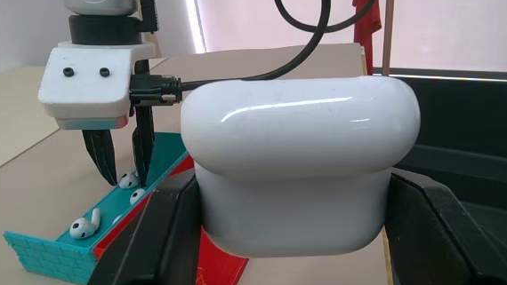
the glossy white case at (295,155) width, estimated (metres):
0.046
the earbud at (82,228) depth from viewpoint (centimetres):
24.1
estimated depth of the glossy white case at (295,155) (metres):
0.074
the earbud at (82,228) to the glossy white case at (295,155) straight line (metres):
0.216
